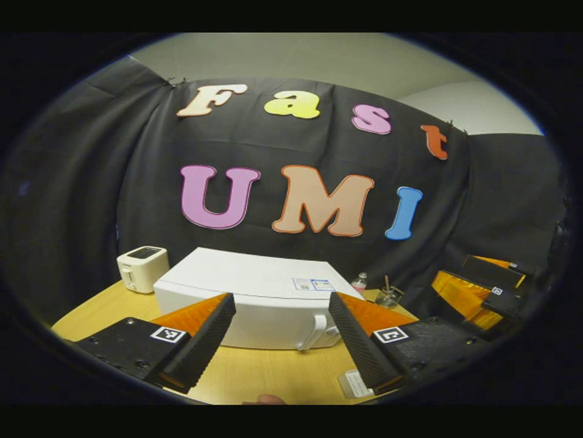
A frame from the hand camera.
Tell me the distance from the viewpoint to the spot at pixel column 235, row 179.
606 millimeters
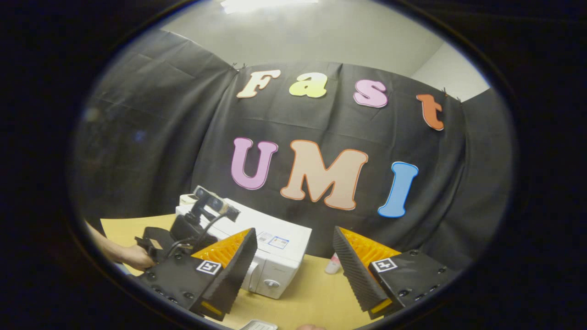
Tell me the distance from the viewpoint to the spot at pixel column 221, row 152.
798 millimeters
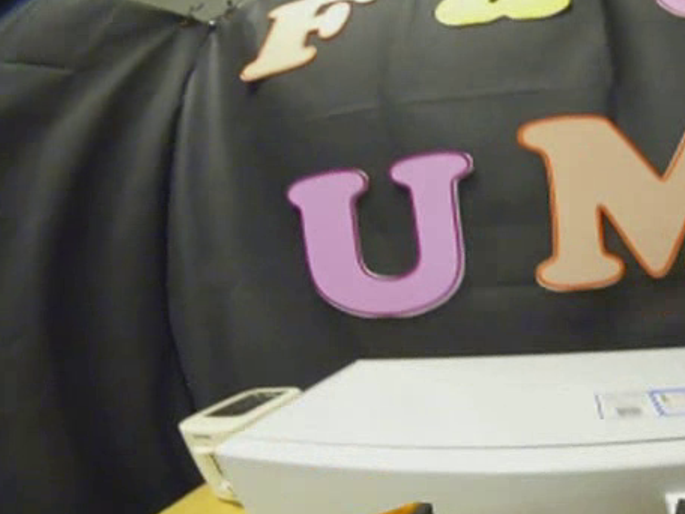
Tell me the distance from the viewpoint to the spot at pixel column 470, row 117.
582 millimeters
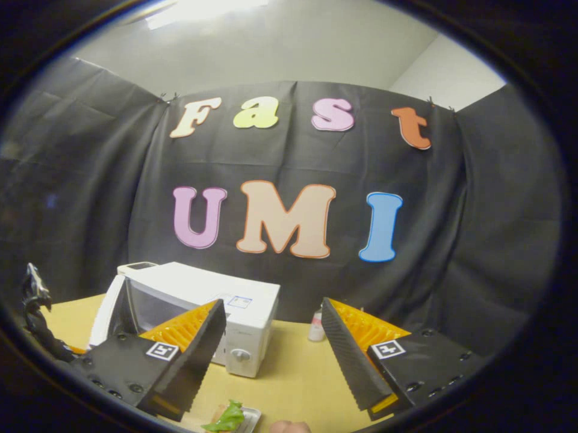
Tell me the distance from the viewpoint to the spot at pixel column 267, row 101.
746 millimeters
